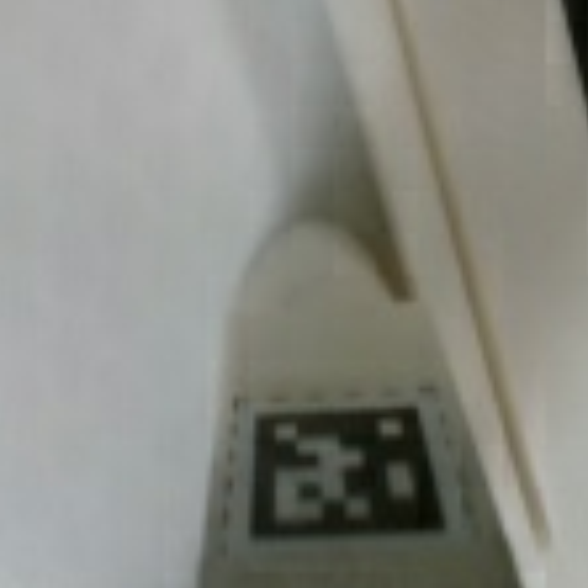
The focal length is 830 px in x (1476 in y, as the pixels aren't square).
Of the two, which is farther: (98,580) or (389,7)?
(98,580)

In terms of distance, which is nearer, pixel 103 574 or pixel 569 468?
pixel 569 468

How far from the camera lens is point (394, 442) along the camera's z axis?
9.0 cm

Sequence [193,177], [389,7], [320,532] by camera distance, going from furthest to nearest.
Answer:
[193,177] > [389,7] > [320,532]

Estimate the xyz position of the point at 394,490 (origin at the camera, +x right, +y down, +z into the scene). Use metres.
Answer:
(0.010, 0.011, 0.084)

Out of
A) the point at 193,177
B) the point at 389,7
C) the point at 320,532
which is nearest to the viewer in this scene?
the point at 320,532

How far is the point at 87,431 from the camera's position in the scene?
0.15 m

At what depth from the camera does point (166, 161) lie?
0.487ft

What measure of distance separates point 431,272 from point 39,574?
81mm

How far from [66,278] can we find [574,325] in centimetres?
8.7

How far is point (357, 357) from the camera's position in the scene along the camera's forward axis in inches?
4.13

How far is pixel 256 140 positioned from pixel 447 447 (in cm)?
6.9

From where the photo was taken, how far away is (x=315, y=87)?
149 mm

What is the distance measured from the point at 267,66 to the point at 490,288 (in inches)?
1.77

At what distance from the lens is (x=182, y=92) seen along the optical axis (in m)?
0.15

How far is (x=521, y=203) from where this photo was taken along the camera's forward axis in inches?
5.03

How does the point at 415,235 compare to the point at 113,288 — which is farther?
the point at 113,288

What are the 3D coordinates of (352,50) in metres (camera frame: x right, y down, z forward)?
(0.009, -0.020, 0.124)

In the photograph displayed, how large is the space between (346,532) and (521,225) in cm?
6.0

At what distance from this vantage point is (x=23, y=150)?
0.481 ft

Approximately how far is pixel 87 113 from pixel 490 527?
0.301 feet

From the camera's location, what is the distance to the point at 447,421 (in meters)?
0.09

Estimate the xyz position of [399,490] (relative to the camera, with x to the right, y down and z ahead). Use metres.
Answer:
(0.011, 0.011, 0.084)
